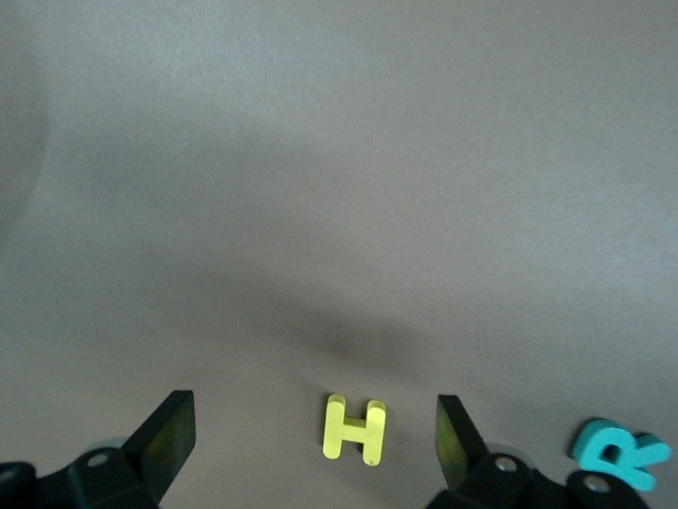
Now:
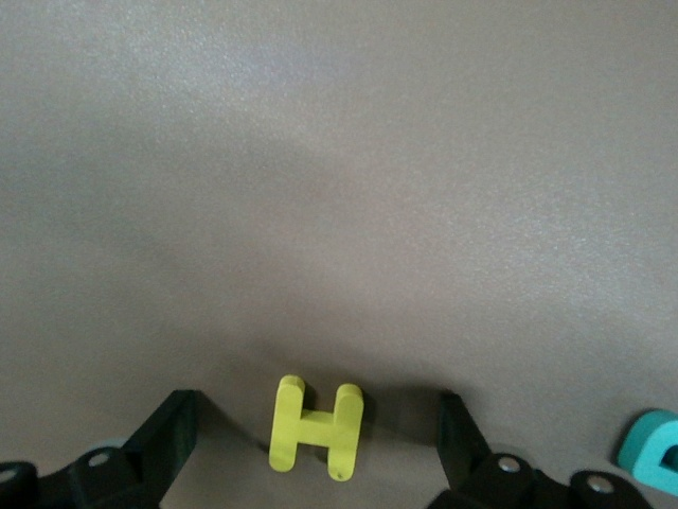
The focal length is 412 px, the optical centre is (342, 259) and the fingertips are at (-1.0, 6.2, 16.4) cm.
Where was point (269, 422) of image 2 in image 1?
[322, 424]
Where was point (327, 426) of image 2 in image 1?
[362, 429]
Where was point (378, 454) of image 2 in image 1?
[398, 447]
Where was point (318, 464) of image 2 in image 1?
[356, 454]
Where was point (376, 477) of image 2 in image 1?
[397, 463]
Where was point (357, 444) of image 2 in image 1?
[382, 440]
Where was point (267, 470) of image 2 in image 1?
[321, 456]
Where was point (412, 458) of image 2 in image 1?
[422, 450]
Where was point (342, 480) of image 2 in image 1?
[373, 465]
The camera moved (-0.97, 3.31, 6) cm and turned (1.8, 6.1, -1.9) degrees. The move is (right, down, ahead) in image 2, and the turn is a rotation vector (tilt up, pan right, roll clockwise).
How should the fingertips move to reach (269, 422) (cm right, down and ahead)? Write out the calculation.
Match in image 1: (322, 424)
Lens distortion: small
Without the rotation = (322, 424) rotated by (-1.8, -6.1, 1.9) degrees = (271, 440)
Disparity in y = 440 - 422 = 18 px
Pixels from centre = 440 - 259 = 181 px
Depth = (focal length * move down - pixels from centre * move ahead) / disparity = (412 * 3.31 - 181 * 6) / 18 = (1363.72 - 1086) / 18 = 277.72 / 18 = 15.4 cm
Right of the camera = (x - centre x) * depth / focal length = (269 - 342) * 15.4 / 412 = -2.7 cm
Down from the camera = (y - centre y) * depth / focal length = (422 - 259) * 15.4 / 412 = 6.1 cm
Offset = (right, down, depth) - fingertips = (-2.7, 6.1, 15.4) - (-1.0, 6.2, 16.4) = (-1.7, -0.1, -1.0) cm
Between the fingers? yes
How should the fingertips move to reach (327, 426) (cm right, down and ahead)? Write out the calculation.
Match in image 1: (362, 429)
Lens distortion: small
Without the rotation = (362, 429) rotated by (-1.8, -6.1, 1.9) degrees = (312, 444)
Disparity in y = 444 - 426 = 18 px
Pixels from centre = 444 - 259 = 185 px
Depth = (focal length * move down - pixels from centre * move ahead) / disparity = (412 * 3.31 - 185 * 6) / 18 = (1363.72 - 1110) / 18 = 253.72 / 18 = 14.1 cm
Right of the camera = (x - centre x) * depth / focal length = (327 - 342) * 14.1 / 412 = -0.5 cm
Down from the camera = (y - centre y) * depth / focal length = (426 - 259) * 14.1 / 412 = 5.7 cm
Offset = (right, down, depth) - fingertips = (-0.5, 5.7, 14.1) - (-1.0, 6.2, 16.4) = (0.5, -0.5, -2.3) cm
Between the fingers? yes
